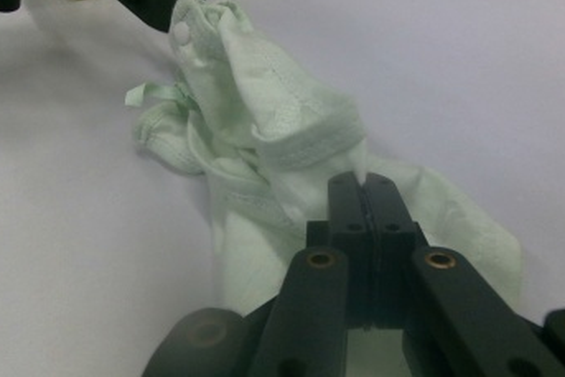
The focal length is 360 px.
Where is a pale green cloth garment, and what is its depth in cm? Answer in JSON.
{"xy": [275, 137], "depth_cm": 11.1}
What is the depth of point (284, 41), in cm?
26.1
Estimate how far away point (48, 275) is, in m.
0.154
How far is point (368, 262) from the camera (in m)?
0.080
